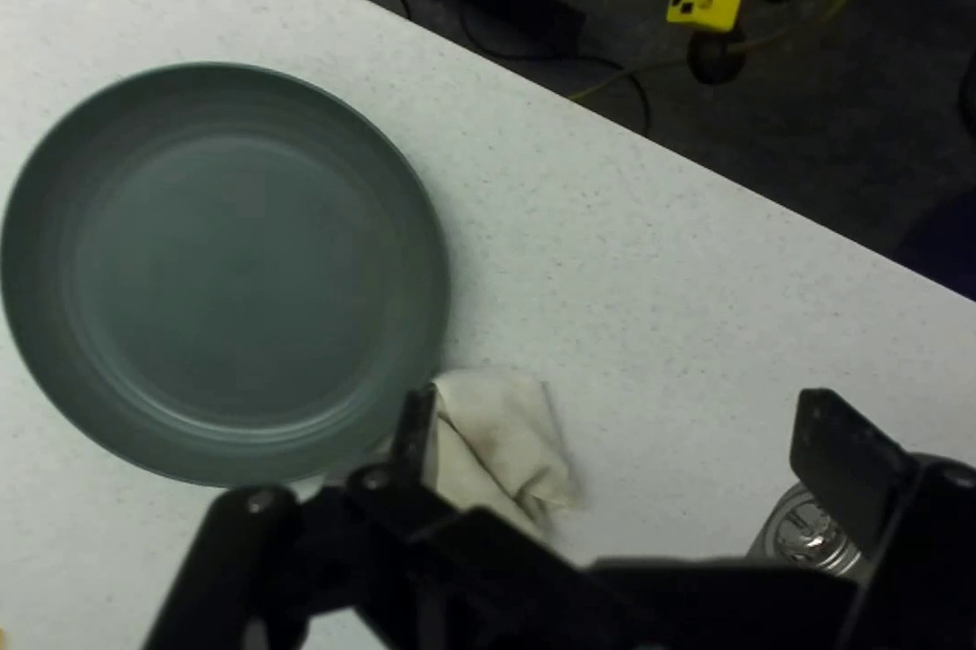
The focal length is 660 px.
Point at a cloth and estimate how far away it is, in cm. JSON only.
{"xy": [495, 459], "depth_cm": 46.2}
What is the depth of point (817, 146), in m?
1.248
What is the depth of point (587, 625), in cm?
7.4
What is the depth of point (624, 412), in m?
0.468
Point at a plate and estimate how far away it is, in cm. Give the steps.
Location: (226, 269)
Endpoints: (2, 290), (445, 256)
Size in pixels = sqrt((445 - 2)^2 + (290 - 256)^2) = 444 px
Real size: about 25.4 cm
Distance from the camera = focal length * real size / size in pixels = 660 * 25.4 / 444 = 37.8 cm
